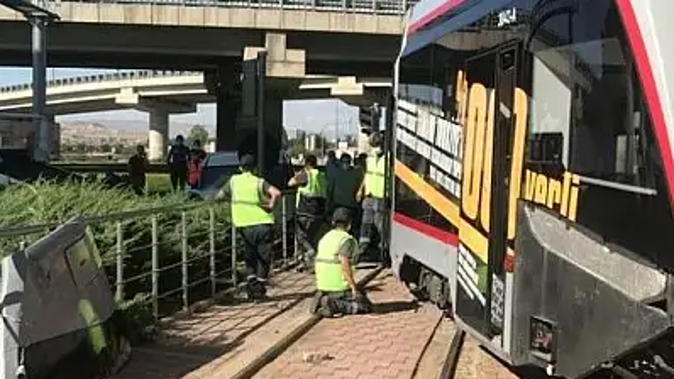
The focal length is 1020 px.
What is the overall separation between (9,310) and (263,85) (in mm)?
6539

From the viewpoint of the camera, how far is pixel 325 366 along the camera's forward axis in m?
8.03

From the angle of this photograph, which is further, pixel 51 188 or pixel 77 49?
pixel 77 49

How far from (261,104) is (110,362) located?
5.30 m

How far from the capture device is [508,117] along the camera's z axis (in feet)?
23.0

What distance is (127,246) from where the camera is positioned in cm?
956

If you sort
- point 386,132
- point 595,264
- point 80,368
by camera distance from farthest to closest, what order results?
point 386,132
point 80,368
point 595,264

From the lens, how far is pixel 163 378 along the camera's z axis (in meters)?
7.46

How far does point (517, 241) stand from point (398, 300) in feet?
16.5

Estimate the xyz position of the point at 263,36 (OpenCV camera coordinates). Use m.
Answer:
(-2.78, -5.82, 39.04)

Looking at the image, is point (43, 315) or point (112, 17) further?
point (112, 17)

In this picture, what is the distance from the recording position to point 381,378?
7652 mm

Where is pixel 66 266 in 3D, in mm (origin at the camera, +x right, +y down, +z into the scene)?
(-1798, 516, 6875)

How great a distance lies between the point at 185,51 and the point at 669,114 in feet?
118

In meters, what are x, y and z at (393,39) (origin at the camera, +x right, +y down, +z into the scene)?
(2.24, -5.90, 40.12)

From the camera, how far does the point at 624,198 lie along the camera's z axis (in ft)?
17.8

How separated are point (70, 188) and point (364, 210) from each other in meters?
5.58

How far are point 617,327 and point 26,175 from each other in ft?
48.9

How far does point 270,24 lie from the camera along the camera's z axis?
126 ft

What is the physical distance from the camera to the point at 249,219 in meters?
11.4

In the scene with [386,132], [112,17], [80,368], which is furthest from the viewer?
[112,17]

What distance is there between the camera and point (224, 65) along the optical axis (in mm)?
44121

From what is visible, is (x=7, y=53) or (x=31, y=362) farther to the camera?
(x=7, y=53)
